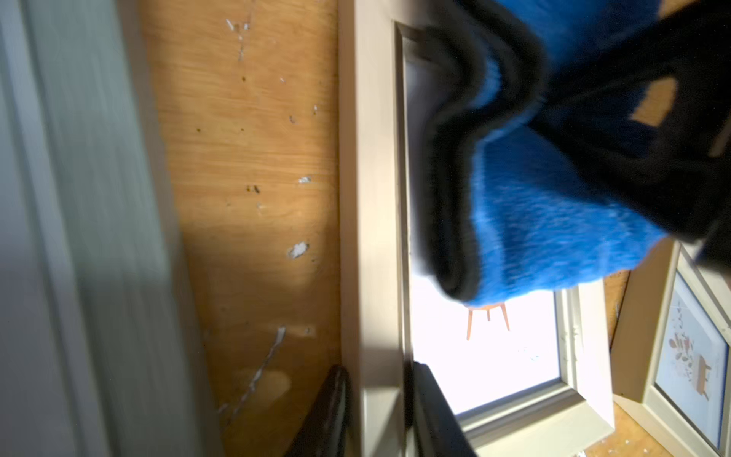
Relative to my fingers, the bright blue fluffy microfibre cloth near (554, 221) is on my right.
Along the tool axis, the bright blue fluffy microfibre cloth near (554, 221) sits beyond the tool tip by 20 mm.
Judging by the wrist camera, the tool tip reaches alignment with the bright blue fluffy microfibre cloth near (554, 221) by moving up.
